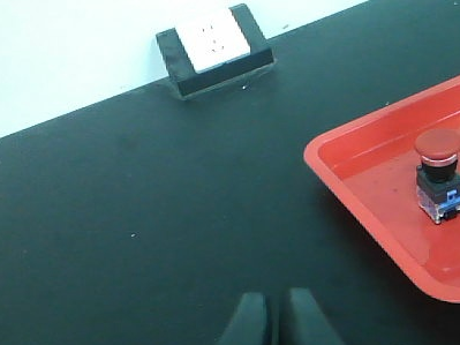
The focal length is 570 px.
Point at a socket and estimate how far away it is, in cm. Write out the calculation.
Location: (210, 51)
Edge pixels: (166, 67), (260, 33)
Size in pixels = sqrt((260 - 166)**2 + (67 - 33)**2) = 100 px
Real size ~ 14.5 cm
Depth = focal length * real size / size in pixels = 570 * 14.5 / 100 = 82.7 cm
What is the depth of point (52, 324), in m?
0.507
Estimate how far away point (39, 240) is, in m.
0.614
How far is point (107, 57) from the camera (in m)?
0.834
